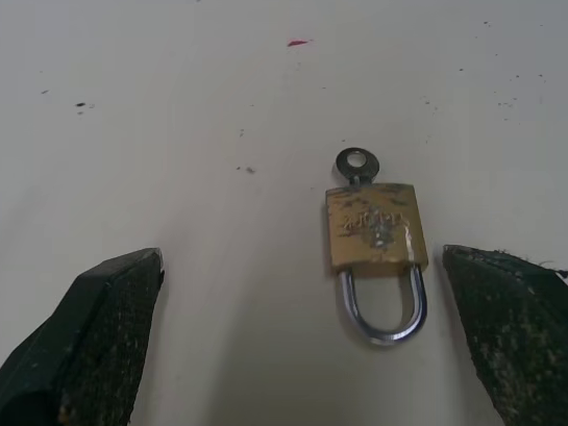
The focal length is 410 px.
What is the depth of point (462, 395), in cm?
8.8
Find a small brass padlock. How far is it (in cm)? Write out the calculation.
Position in the image: (376, 236)
Opposite edges: (331, 250), (424, 240)
Apparent span = √((424 − 331)² + (250 − 240)²) = 94 px
Actual span ≈ 2.2 cm
Distance from the camera = focal length × actual span / apparent span = 410 × 2.2 / 94 = 9.6 cm
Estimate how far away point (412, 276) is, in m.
0.099
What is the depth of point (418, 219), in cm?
10.0
